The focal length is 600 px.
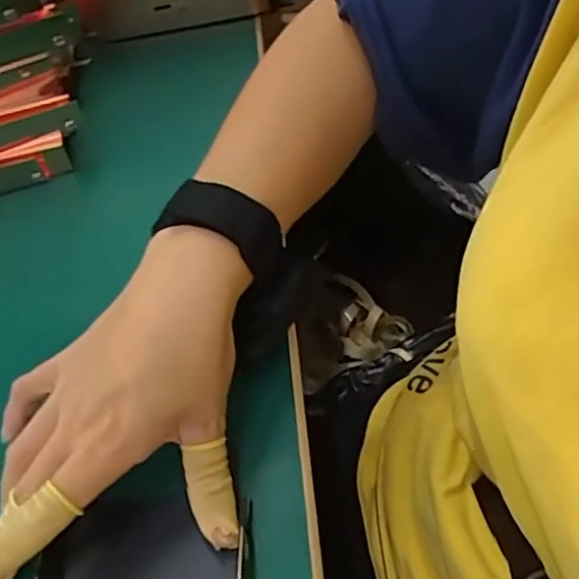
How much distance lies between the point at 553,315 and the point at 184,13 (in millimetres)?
458

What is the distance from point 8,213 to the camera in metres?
0.421

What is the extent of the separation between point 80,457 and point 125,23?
41.4 cm

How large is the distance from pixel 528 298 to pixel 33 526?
0.634ft

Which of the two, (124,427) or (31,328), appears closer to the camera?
(124,427)

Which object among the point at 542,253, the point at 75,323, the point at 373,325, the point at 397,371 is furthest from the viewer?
the point at 373,325

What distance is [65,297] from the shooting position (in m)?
0.449

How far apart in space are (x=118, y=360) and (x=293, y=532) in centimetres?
11.6

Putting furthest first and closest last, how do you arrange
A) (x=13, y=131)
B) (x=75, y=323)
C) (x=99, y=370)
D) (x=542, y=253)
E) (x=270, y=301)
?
(x=75, y=323) → (x=13, y=131) → (x=270, y=301) → (x=99, y=370) → (x=542, y=253)

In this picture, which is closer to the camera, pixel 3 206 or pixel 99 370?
pixel 99 370

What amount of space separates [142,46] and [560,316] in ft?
1.555

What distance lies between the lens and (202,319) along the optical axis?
0.817 ft

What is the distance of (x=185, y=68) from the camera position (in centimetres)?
53.5

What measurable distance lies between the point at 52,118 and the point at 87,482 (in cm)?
27.3

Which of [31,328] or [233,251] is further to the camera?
[31,328]

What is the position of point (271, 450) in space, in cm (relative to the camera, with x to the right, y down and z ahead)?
(-0.9, 7.9, 29.4)

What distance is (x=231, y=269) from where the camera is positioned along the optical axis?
256 mm

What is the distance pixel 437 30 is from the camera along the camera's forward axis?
260mm

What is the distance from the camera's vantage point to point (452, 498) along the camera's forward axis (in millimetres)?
317

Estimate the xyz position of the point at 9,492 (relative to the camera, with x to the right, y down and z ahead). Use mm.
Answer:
(-119, 86, 256)

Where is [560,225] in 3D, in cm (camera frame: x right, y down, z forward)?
(8.1, -1.9, 17.7)

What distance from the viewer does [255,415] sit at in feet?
0.968

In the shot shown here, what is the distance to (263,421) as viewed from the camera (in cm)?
29.6
